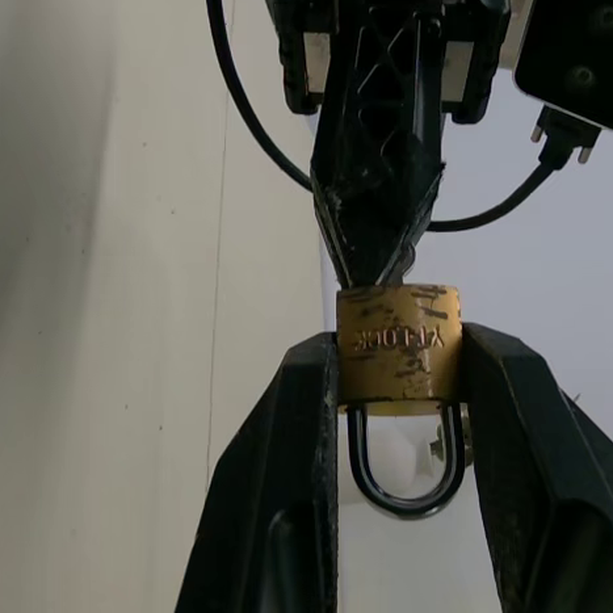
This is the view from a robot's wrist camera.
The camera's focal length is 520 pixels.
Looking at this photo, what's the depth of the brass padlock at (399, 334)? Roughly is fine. 9 centimeters.
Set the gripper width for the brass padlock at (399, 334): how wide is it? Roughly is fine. 2 centimeters.
